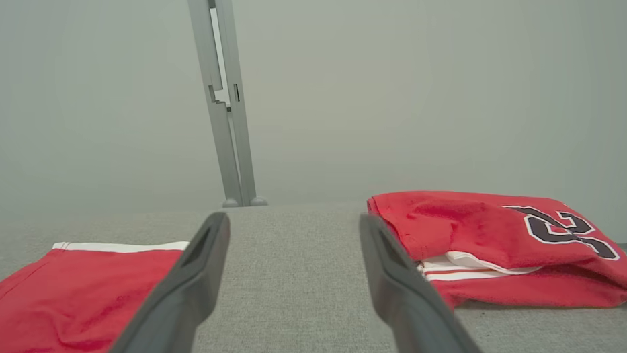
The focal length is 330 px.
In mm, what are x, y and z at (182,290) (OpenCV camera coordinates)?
(-32, 28, 77)

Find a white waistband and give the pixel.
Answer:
(112, 248)

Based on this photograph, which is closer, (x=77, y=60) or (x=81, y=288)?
(x=81, y=288)

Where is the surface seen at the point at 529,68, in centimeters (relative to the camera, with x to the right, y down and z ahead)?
(41.5, -20.7, 68.7)

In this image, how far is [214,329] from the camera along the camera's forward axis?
257 millimetres

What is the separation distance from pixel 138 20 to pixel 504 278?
28.45 inches

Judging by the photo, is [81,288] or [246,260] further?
[246,260]

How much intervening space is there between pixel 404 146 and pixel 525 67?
26.5cm

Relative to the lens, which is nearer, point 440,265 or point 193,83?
point 440,265

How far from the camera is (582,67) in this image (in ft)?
2.25

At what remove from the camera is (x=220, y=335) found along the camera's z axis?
0.824 feet

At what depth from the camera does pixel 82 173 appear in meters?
0.76

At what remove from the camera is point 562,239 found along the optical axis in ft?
1.01

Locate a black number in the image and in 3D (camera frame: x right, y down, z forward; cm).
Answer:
[539, 230], at (20.6, 5.0, 31.9)

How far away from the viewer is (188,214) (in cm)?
45.7

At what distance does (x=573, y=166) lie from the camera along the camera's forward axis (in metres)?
0.77

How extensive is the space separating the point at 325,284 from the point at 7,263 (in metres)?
0.37

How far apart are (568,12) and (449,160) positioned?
1.085 ft

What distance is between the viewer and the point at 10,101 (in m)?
0.69
